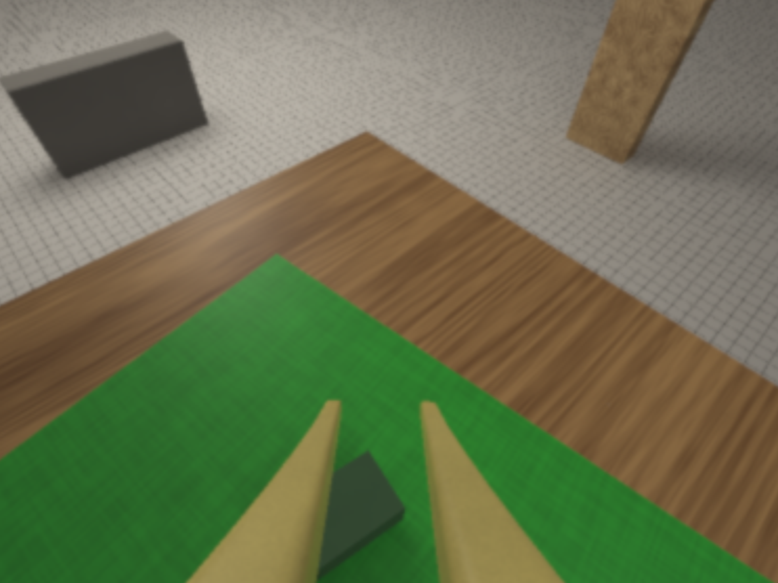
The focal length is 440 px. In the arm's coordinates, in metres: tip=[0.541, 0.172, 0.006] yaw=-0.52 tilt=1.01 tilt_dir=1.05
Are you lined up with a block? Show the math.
Block: pixel (357, 510)
Where the gripper would land if it went straight down: (379, 479)
Error right in the image: about -0.008 m
Error up in the image: about -0.012 m
Image right, in the arm's axes = (cos(yaw), sin(yaw)) = (cos(-0.52), sin(-0.52)) = (0.868, -0.497)
Image up, in the arm's axes = (-sin(yaw), cos(yaw)) = (0.497, 0.868)
Move = error right * image right + error up * image up = -0.008 * (0.868, -0.497) + (-0.012) * (0.497, 0.868) = (-0.013, -0.006) m
Goal = tip + move = (0.541, 0.172) + (-0.013, -0.006) = (0.528, 0.166) m
Distance to move = sqrt((-0.013)^2 + (-0.006)^2) = 0.014 m
Lined up (within 0.02 m)? 0.014 < 0.02, so yes
